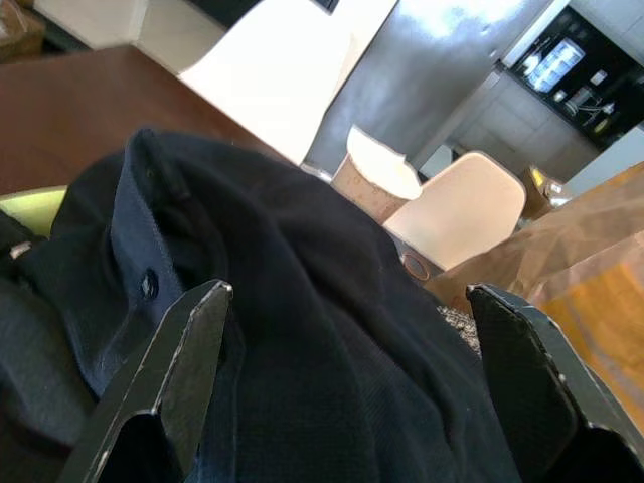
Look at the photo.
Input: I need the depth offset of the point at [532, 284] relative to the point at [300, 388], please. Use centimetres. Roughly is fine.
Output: 23
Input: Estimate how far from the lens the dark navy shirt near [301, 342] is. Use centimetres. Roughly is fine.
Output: 12
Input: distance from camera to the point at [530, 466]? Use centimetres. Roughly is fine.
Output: 8
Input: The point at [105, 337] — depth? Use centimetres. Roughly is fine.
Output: 14
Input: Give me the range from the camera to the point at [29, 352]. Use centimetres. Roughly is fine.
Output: 13
